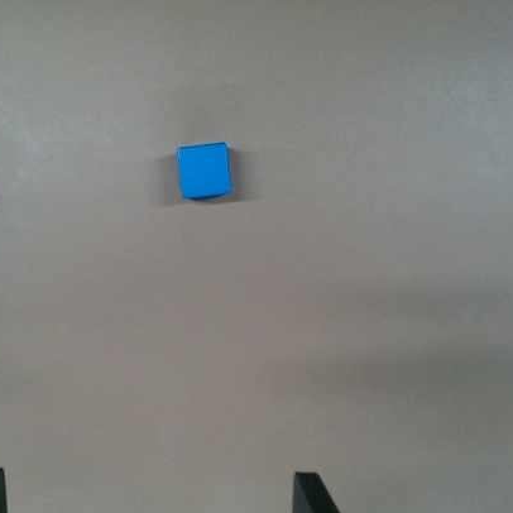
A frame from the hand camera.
- depth at the blue cube: 48.1 cm
- true width of the blue cube: 5.1 cm
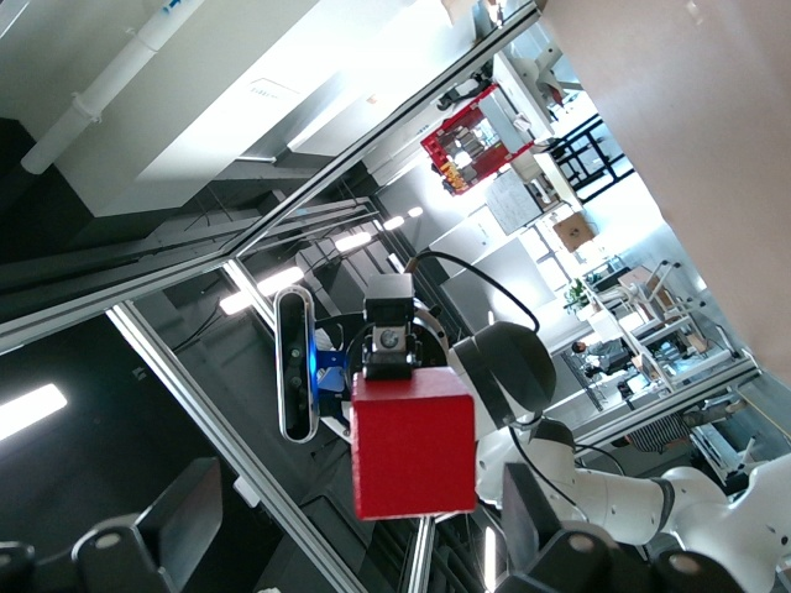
- depth at the block: 17.3 cm
- true width of the block: 4.6 cm
